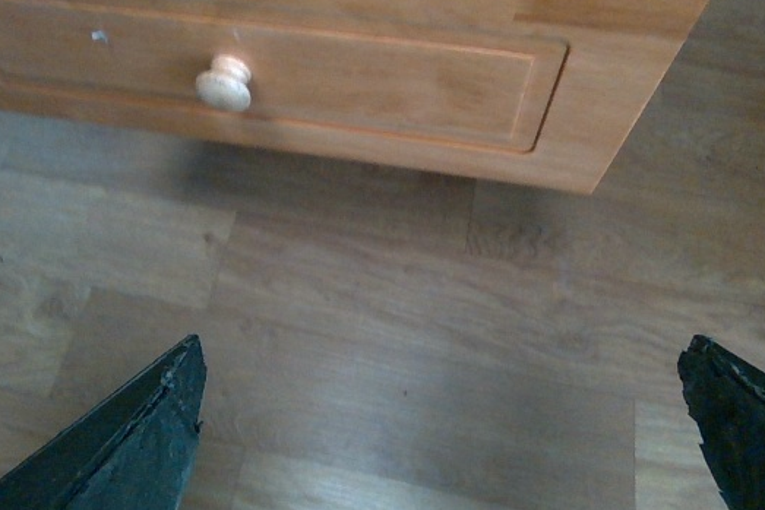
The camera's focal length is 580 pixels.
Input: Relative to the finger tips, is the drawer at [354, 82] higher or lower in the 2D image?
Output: higher
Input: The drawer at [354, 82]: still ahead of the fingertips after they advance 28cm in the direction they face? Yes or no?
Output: no
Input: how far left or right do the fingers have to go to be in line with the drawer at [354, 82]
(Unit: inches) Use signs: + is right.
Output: -0.9
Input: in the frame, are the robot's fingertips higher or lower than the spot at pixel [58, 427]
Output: higher
